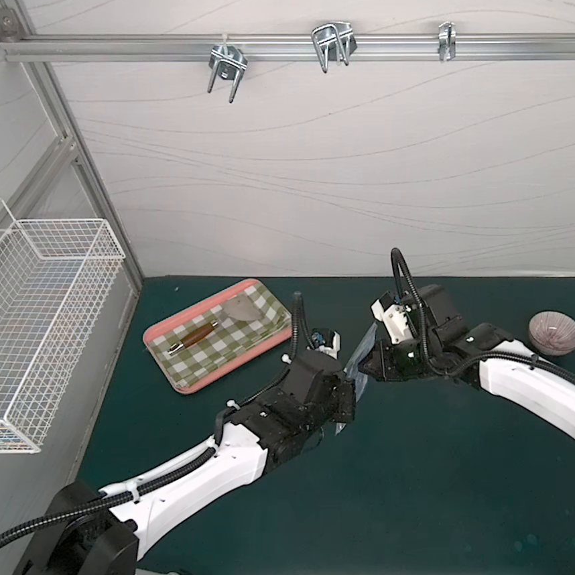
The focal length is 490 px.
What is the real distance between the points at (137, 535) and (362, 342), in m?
0.518
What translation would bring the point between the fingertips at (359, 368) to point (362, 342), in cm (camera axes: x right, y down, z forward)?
0.6, -4.5, 1.6
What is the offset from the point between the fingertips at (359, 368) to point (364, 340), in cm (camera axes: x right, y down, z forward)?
0.9, -4.9, 1.4
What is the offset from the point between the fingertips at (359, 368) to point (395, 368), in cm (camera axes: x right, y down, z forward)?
5.5, -0.8, -9.4
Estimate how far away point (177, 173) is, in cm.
103.3
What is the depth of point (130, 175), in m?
1.033
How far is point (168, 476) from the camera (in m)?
0.483
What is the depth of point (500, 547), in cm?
83.8
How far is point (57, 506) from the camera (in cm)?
44.0
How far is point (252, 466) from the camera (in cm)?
57.0
